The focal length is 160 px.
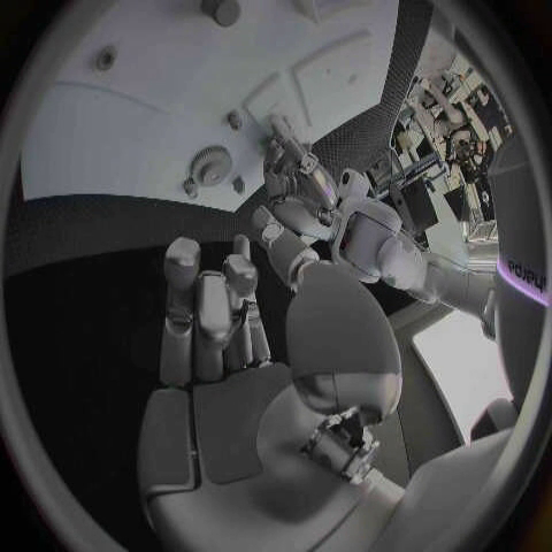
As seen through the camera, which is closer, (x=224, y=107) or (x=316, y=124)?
(x=224, y=107)

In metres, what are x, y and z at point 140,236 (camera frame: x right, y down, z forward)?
(-0.245, -0.059, 0.226)

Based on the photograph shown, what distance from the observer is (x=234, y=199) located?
318 mm

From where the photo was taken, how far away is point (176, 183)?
185mm

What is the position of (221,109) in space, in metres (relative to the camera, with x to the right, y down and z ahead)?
(-0.056, -0.147, 0.129)

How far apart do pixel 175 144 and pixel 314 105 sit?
196 mm

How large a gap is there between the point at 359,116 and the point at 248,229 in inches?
16.67

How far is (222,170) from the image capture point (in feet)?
0.638

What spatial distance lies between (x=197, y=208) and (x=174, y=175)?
10.6 cm

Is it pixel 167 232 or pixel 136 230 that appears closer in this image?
pixel 136 230

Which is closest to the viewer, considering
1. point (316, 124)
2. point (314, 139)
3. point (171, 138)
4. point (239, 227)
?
point (171, 138)

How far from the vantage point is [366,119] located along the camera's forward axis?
23.5 centimetres

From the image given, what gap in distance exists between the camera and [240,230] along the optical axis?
488 mm

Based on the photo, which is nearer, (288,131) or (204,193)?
(288,131)

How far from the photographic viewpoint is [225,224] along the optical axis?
41.2 centimetres

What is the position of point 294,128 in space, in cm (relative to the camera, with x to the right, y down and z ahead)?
(3.6, -18.5, 20.1)

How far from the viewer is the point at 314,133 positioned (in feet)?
0.773

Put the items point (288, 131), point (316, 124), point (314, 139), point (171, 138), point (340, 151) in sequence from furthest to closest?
point (340, 151), point (314, 139), point (316, 124), point (288, 131), point (171, 138)

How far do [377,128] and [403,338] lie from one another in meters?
2.521

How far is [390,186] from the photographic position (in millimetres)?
902

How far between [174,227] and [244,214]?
0.196 metres

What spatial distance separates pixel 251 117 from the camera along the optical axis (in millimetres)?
159

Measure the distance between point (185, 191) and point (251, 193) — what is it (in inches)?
6.64
